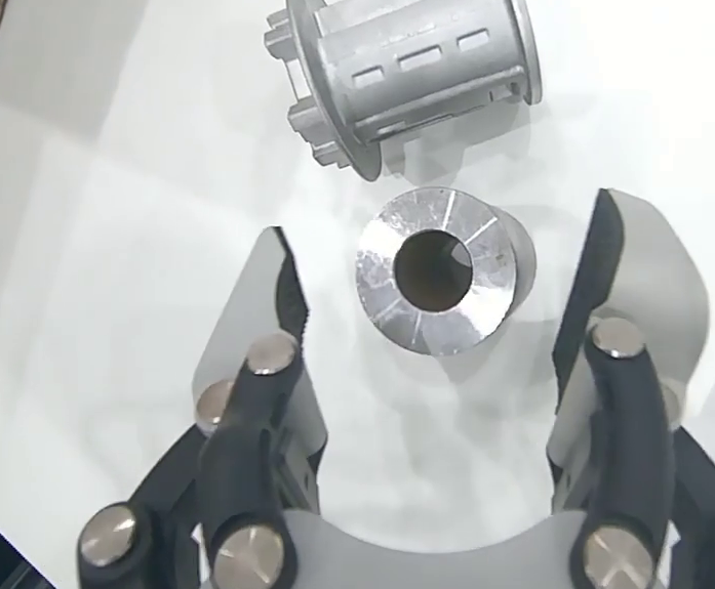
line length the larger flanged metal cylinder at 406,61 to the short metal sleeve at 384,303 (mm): 61
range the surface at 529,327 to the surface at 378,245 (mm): 70
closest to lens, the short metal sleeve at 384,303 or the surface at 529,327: short metal sleeve at 384,303
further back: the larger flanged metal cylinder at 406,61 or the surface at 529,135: surface at 529,135
